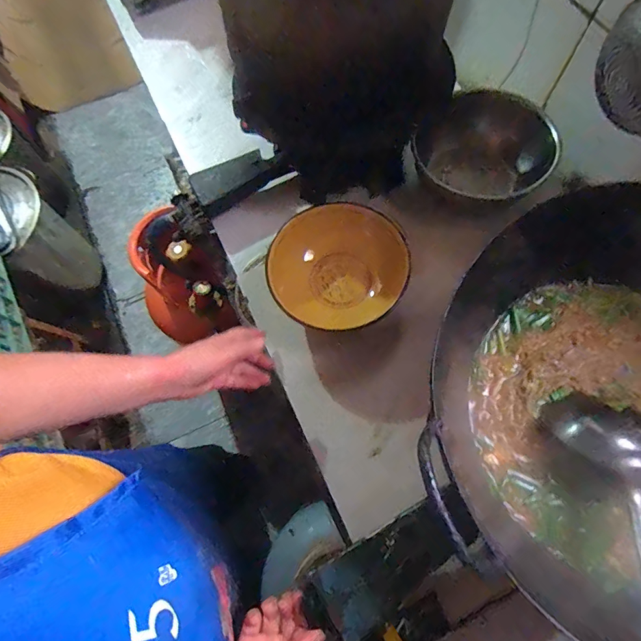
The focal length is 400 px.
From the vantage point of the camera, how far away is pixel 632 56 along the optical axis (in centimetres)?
47.4

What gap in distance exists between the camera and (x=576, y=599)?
0.33 m

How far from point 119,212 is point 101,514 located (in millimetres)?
1744

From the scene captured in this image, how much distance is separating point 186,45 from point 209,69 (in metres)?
0.14

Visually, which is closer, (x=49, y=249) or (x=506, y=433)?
(x=506, y=433)

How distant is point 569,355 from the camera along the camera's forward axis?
0.40 meters

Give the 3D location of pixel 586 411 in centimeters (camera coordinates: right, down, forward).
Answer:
(24.4, 8.4, 36.8)

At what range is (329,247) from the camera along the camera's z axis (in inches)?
24.62

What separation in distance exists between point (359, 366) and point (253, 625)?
34.1 centimetres

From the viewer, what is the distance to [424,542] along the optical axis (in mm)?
448

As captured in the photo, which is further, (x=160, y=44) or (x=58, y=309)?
(x=58, y=309)

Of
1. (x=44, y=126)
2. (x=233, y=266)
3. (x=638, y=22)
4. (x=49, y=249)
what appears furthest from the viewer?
(x=44, y=126)

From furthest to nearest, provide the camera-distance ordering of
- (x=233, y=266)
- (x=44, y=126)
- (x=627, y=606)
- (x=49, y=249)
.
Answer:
(x=44, y=126), (x=49, y=249), (x=233, y=266), (x=627, y=606)

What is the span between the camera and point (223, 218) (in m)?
0.74

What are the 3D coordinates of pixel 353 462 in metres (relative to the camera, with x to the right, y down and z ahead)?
(0.045, 0.195, 0.552)

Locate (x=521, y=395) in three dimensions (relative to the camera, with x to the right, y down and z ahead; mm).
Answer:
(196, 73, 392)

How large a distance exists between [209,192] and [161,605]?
0.61m

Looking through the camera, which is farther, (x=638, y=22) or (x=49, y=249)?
(x=49, y=249)

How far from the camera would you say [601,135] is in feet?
2.02

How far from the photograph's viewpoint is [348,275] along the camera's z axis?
636 millimetres

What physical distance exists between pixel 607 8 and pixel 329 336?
1.938 ft

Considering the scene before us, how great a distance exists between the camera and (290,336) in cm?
61.9

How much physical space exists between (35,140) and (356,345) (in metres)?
2.04
